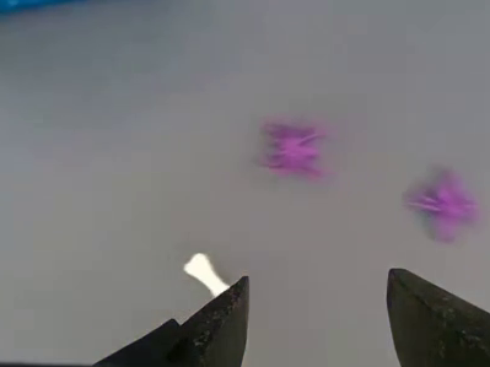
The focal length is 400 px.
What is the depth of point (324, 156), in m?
0.170
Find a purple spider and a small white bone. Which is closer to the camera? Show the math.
Purple spider: at (442, 199), depth ≈ 17.7 cm
Small white bone: at (199, 269), depth ≈ 15.6 cm
Depths: 15.6 < 17.7
Closer: small white bone
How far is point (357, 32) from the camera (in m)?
0.179
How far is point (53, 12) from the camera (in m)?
0.157
